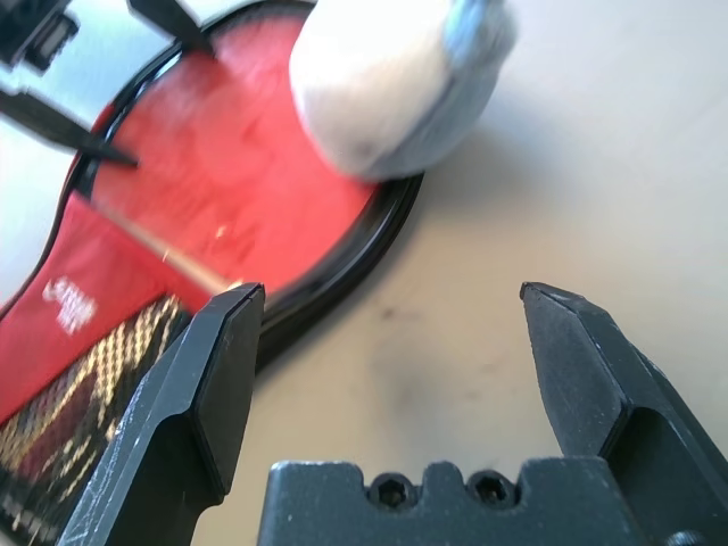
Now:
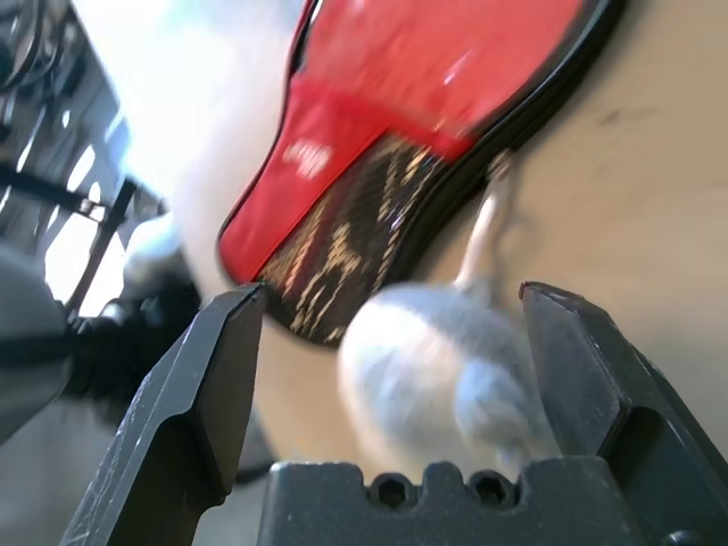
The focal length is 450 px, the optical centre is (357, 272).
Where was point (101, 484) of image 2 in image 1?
on the gripper
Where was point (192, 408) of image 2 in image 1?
on the gripper
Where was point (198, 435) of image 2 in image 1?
on the gripper
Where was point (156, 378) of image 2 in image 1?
on the gripper
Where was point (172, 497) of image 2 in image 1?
on the gripper
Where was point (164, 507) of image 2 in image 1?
on the gripper
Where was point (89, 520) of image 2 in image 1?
on the gripper
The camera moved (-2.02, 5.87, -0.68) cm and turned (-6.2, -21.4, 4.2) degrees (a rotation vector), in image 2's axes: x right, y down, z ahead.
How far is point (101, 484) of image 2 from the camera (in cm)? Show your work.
Match in image 1: it moves with the camera, so can't triangulate
Depth by eye ≈ 6.6 cm
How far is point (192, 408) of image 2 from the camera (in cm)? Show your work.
Match in image 1: it moves with the camera, so can't triangulate
Depth by eye ≈ 7.6 cm
